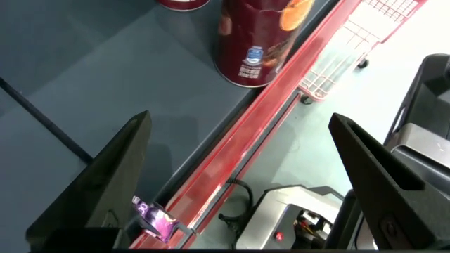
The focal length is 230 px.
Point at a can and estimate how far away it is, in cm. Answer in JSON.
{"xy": [260, 24], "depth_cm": 15.4}
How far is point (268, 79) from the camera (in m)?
0.213
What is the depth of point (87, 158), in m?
0.177
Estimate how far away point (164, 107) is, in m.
0.201
